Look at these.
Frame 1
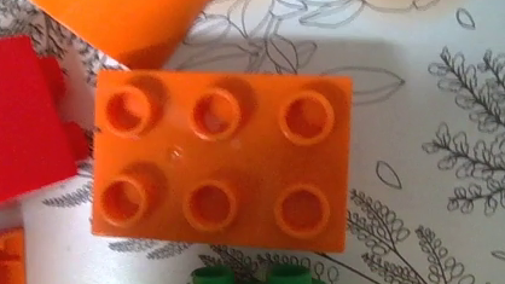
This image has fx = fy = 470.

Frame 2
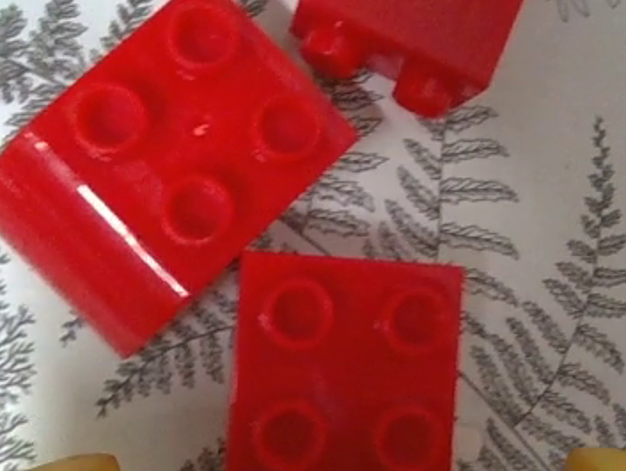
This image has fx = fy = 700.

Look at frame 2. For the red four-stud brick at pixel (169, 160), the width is 3.1 cm.
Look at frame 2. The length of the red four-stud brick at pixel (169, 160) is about 4.6 cm.
